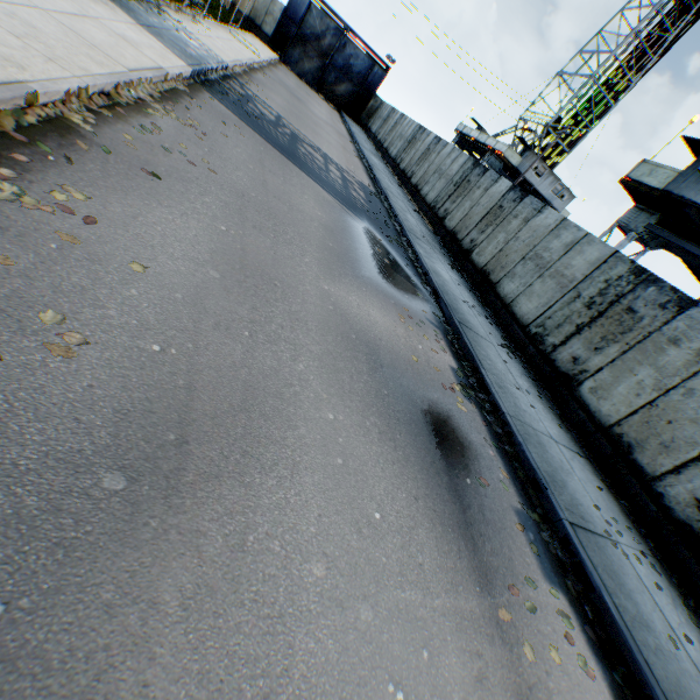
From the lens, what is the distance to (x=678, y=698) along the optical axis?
3.83 meters

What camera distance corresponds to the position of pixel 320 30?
35.7 metres

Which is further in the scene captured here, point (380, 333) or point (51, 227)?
point (380, 333)

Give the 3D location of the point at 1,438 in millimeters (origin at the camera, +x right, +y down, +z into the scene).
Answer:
(-1813, 459, 1953)

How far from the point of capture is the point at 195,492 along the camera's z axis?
239 centimetres

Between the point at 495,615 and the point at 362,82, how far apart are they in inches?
1838

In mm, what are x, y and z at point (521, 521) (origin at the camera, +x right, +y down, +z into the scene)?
(2131, 2127, 4684)

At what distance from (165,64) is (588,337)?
457 inches

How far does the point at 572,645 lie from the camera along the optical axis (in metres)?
3.68

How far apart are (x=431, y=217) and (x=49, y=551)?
1900cm

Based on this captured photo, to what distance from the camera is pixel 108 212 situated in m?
3.75

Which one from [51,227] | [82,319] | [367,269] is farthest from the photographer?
[367,269]

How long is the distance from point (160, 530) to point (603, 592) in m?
4.90

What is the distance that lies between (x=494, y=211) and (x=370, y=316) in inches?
426

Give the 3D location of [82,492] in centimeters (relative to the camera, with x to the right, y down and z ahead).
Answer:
(-144, 76, 202)

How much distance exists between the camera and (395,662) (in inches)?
97.0

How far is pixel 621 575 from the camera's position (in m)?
4.92

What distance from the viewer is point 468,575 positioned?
3435 mm

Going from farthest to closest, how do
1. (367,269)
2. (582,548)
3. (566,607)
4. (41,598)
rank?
(367,269) > (582,548) > (566,607) > (41,598)

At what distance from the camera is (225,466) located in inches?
104

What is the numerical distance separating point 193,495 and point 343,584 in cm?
119

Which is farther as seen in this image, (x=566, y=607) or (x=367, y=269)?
(x=367, y=269)

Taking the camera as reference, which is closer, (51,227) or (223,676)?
(223,676)
